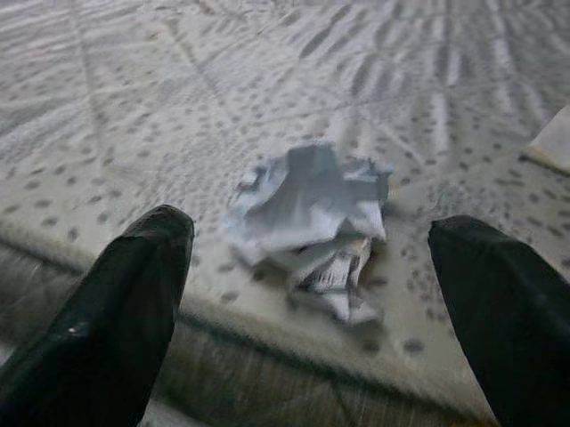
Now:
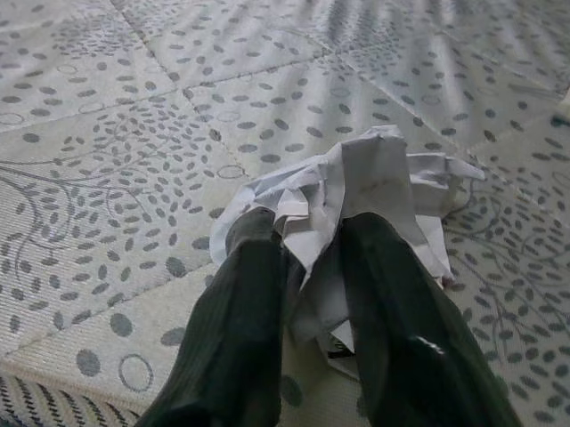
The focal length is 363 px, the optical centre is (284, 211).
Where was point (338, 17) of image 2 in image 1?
[361, 79]
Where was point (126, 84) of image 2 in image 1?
[203, 123]
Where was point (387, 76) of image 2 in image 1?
[391, 122]
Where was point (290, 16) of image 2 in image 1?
[323, 78]
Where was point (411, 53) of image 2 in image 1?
[413, 106]
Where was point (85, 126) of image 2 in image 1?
[176, 148]
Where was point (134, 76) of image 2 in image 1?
[208, 118]
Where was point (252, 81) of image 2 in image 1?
[289, 123]
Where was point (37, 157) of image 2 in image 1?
[147, 165]
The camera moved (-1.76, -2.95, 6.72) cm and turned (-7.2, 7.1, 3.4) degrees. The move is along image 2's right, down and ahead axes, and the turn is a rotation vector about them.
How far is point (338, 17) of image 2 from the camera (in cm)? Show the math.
In image 1: (361, 79)
Lens distortion: small
With the camera's turn undone = (361, 79) rotated by (7.2, -7.1, -3.4) degrees = (308, 24)
Disparity in x = 308 - 338 = -30 px
Pixels from centre = 308 - 284 = 24 px
Depth = (focal length · move right - pixels from centre · move ahead) / disparity = (363 · (-1.76) - 24 · 6.72) / (-30) = (-638.88 - 161.28) / (-30) = -800.16 / (-30) = 26.7 cm
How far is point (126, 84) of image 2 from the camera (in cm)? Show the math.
In image 1: (203, 123)
Lens distortion: small
With the camera's turn undone = (203, 123) rotated by (7.2, -7.1, -3.4) degrees = (143, 75)
Disparity in x = 143 - 126 = 17 px
Pixels from centre = 143 - 284 = -141 px
Depth = (focal length · move right - pixels from centre · move ahead) / disparity = (363 · (-1.76) - (-141) · 6.72) / 17 = (-638.88 - (-947.52)) / 17 = 308.64 / 17 = 18.2 cm
